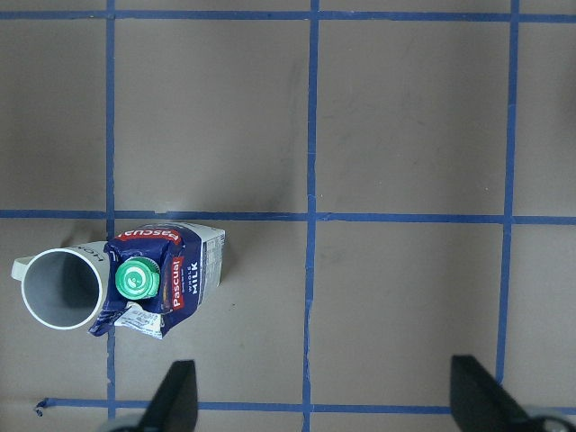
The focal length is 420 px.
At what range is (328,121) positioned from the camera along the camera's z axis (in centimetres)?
50.1

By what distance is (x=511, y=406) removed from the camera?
0.368 ft

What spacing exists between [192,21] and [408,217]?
0.35 m

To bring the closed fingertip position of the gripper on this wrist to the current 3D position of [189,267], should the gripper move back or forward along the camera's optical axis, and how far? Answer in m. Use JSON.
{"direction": "forward", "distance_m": 0.209}

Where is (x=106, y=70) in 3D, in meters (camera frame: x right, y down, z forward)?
(-0.224, -0.171, 0.498)

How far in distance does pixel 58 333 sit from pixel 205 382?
7.66 inches

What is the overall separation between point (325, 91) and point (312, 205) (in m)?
0.14

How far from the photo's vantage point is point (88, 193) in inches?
19.99

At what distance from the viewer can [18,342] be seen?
1.706 feet

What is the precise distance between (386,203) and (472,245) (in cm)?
11.8

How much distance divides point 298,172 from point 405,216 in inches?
5.56

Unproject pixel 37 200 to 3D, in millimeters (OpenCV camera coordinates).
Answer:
(-314, -16, 509)

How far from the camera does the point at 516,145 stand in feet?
1.64

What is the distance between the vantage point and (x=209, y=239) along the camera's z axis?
43.1 centimetres

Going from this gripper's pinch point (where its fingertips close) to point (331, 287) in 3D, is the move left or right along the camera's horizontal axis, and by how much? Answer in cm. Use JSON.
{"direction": "right", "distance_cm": 3.6}

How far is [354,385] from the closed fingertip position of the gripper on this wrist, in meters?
0.40

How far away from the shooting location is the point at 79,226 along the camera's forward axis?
1.675ft

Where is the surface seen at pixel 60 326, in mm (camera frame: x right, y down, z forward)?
(-238, 116, 424)

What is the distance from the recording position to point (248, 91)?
49.9 centimetres

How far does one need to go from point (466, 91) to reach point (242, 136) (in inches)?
10.79

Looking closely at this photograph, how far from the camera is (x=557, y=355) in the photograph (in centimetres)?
51.5

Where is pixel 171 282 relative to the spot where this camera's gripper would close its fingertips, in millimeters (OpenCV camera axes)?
(-110, -4, 178)
